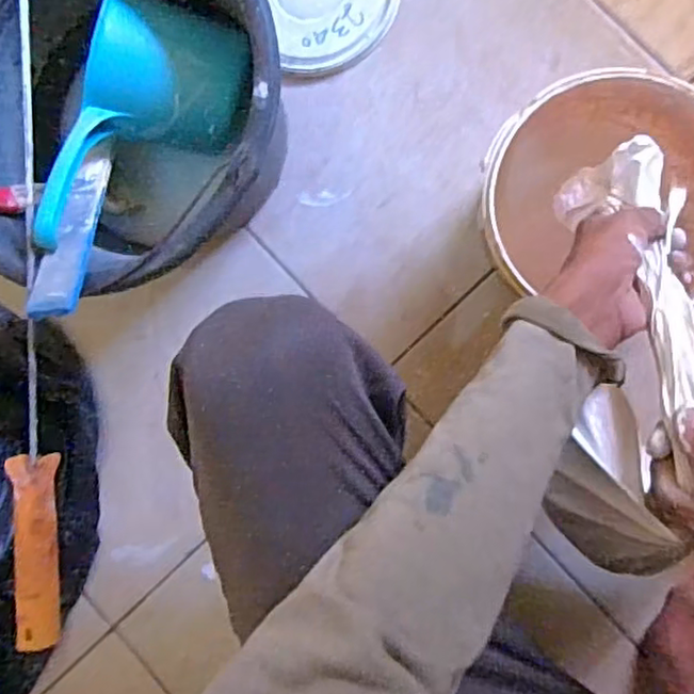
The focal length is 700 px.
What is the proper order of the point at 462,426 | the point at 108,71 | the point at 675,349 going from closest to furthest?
the point at 462,426, the point at 675,349, the point at 108,71

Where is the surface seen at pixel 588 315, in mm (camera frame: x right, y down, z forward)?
(144, -20, 413)

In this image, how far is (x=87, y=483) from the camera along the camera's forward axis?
771mm

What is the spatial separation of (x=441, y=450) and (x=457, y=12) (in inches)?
19.04

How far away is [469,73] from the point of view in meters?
0.660

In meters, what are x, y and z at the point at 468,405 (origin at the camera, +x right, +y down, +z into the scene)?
(0.066, 0.030, 0.381)

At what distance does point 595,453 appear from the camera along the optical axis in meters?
0.463

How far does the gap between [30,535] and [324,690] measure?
0.315 m

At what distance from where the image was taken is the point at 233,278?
72.1cm

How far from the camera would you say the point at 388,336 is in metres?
0.700

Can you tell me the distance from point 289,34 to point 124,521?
21.26 inches

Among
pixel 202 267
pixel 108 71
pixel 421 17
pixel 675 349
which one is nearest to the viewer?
pixel 675 349

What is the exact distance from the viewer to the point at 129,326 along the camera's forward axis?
739mm

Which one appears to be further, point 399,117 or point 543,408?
point 399,117

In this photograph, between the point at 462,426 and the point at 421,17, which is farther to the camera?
the point at 421,17

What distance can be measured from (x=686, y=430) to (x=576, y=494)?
10.1 centimetres

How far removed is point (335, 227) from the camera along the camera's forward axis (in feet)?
2.290

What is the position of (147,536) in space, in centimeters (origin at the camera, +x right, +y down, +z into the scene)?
(-21.3, 20.0, 77.4)

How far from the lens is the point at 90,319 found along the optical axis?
0.728 metres

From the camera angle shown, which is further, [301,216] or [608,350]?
[301,216]

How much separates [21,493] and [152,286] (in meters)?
0.271

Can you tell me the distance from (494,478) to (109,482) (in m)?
0.527

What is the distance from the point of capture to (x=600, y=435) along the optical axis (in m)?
0.473
